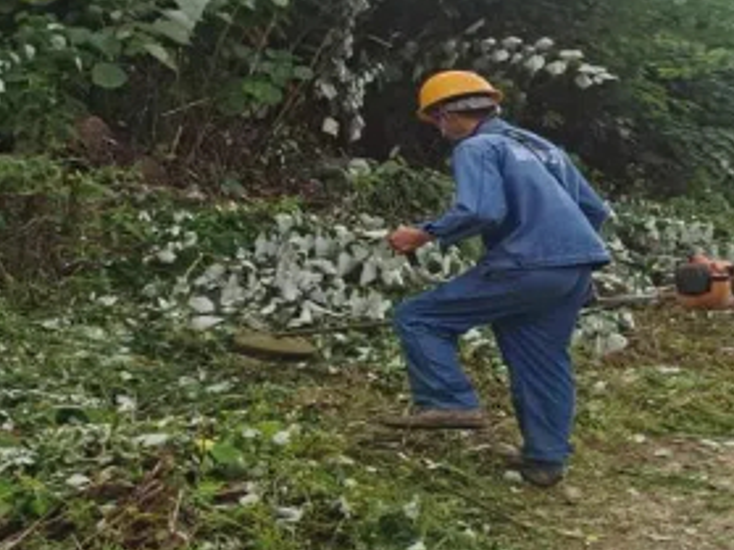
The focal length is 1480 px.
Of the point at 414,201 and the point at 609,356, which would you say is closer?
the point at 609,356

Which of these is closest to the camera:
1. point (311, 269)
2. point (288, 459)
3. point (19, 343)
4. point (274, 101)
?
point (288, 459)

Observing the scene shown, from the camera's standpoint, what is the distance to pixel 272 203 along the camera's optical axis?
8853mm

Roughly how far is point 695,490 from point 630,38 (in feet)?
23.0

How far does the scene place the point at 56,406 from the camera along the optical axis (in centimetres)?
560

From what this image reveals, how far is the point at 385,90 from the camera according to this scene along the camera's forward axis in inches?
446

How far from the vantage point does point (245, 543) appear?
4486 mm

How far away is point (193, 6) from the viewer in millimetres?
7660

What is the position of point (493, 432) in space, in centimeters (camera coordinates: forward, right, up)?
(637, 54, -67)

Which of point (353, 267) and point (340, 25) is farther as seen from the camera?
point (340, 25)

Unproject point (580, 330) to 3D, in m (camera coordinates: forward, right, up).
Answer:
(8.19, 1.17, -0.30)

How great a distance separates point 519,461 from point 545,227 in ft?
3.11

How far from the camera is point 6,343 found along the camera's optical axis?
6486mm

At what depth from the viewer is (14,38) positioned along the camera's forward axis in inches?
308

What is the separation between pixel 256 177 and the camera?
31.9 ft

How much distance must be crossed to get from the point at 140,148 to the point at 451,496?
4.36m

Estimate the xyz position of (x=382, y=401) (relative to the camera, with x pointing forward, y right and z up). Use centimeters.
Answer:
(650, 7, -55)

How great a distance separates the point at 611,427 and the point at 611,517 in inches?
48.7

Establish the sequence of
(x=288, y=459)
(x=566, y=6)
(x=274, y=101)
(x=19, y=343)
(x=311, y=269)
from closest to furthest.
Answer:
1. (x=288, y=459)
2. (x=19, y=343)
3. (x=311, y=269)
4. (x=274, y=101)
5. (x=566, y=6)

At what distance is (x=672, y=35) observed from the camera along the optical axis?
13079 millimetres

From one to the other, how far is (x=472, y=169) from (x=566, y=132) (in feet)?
27.0

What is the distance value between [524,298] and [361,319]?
5.67 feet

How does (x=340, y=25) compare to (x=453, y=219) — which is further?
(x=340, y=25)
